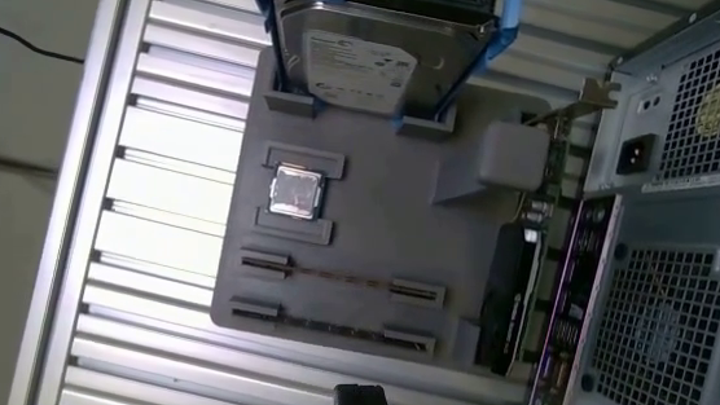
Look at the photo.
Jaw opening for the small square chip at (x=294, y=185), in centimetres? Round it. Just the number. 3
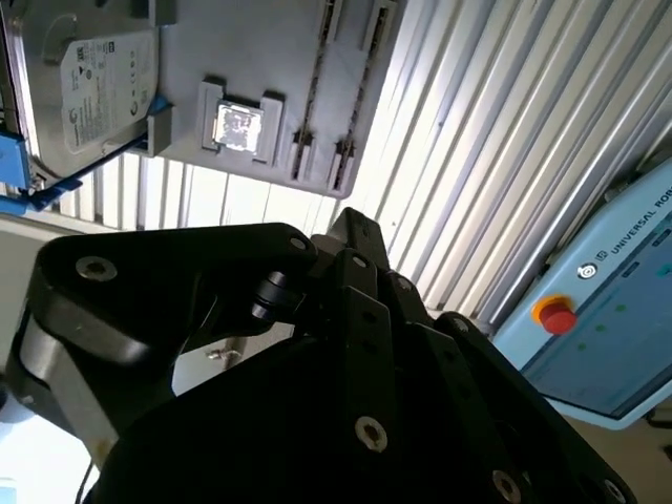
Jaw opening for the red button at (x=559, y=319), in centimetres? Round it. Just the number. 3
